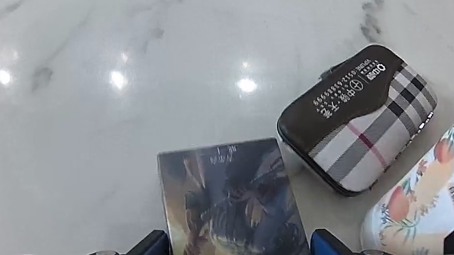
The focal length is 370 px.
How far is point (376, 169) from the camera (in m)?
0.177
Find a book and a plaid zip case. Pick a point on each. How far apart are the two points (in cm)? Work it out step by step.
Book: at (238, 235), depth ~ 14.1 cm
Plaid zip case: at (360, 134), depth ~ 18.4 cm
Difference across the image ~ 7.5 cm
Depth difference = 18.4 - 14.1 = 4.3 cm
Distance = sqrt(difference across the image**2 + depth difference**2) = sqrt(7.5**2 + 4.3**2) = 8.6 cm
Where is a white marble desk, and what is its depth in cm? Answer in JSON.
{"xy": [90, 28], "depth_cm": 22.5}
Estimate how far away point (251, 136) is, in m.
0.200
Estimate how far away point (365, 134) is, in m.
0.184
